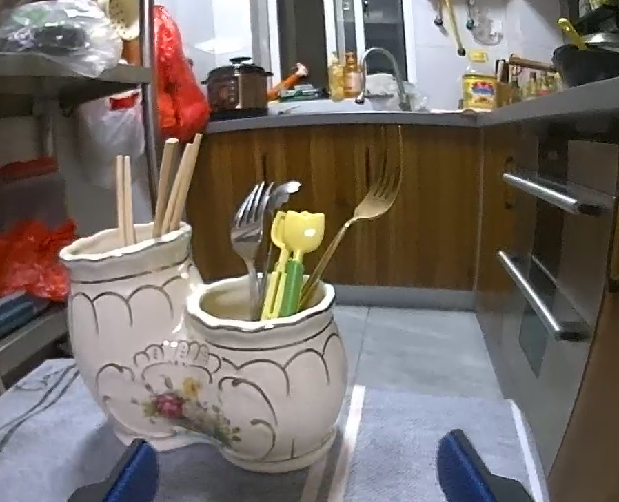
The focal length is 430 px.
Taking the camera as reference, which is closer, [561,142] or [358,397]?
[358,397]

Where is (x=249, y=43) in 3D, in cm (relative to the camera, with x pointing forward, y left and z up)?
(193.7, 28.8, 105.8)

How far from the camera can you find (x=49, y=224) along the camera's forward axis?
2.753 ft

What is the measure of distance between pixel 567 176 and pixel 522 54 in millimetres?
1302

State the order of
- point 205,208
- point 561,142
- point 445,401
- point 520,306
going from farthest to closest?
point 205,208, point 520,306, point 561,142, point 445,401

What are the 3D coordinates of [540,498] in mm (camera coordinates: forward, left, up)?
(179, -130, -130)

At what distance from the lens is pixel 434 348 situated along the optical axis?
4.507 ft

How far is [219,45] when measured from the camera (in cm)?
195.9

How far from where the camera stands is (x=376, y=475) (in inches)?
8.37

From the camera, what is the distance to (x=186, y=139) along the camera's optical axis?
4.996 feet

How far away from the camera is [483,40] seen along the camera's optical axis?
1799mm

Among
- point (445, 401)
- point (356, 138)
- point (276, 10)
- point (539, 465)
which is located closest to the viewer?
point (539, 465)

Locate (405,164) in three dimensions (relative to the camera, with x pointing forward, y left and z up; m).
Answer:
(1.554, -0.358, 0.332)

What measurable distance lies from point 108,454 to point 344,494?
0.512ft

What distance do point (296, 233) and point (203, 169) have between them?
5.137 feet

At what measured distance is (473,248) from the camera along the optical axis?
1575mm

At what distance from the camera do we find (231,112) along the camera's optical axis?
5.665 feet

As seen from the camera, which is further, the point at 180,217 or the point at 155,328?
the point at 180,217

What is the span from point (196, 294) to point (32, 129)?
3.298 ft

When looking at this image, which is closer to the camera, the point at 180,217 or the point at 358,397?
the point at 180,217

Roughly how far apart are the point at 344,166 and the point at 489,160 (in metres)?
0.535

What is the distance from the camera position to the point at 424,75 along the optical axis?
1947 mm

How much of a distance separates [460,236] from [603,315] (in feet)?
3.568
